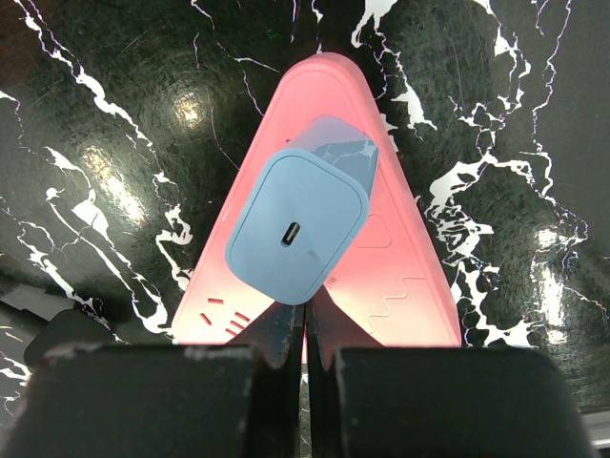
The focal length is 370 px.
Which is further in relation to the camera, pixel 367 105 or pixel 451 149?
pixel 451 149

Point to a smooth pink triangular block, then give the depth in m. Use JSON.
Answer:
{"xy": [409, 285], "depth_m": 0.142}

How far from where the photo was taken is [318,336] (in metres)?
0.08

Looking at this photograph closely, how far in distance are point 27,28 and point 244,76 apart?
3.23 inches

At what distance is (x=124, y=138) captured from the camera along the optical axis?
16.1cm

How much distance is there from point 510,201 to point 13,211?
24.0 cm

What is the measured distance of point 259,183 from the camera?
9.0 cm

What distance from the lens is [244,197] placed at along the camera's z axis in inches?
5.44

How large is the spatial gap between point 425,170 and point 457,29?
0.180 feet

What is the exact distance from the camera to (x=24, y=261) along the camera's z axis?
0.20 meters

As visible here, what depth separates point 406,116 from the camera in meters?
0.15

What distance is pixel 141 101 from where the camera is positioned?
152mm

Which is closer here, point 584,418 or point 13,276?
point 13,276

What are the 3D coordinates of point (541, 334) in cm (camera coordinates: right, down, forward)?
(13.7, 5.9, 21.7)

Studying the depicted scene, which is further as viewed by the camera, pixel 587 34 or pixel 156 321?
pixel 156 321

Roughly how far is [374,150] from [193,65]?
0.08m

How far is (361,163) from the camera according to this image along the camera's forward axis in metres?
0.10

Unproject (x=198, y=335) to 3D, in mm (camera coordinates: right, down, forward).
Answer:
(-52, 49, 177)
